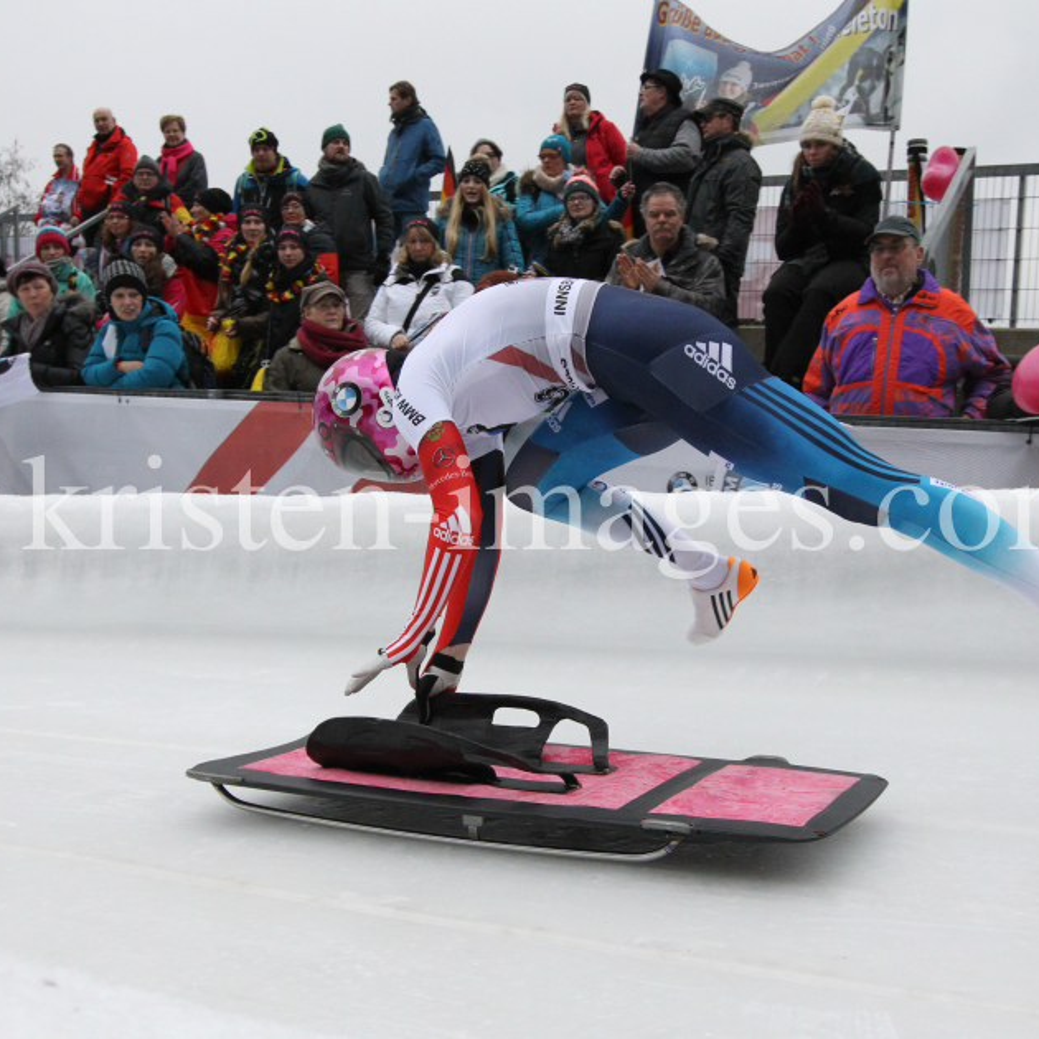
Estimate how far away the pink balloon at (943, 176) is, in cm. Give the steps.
Endpoints: (953, 147), (927, 198)
True span ≈ 30.5 cm
Span in the image = √((953 − 927)² + (198 − 147)²) = 57 px
Focal length ≈ 1230 px
Distance from the camera = focal length × true span ÷ span in the image = 1230 × 30.5 ÷ 57 = 658.2 cm
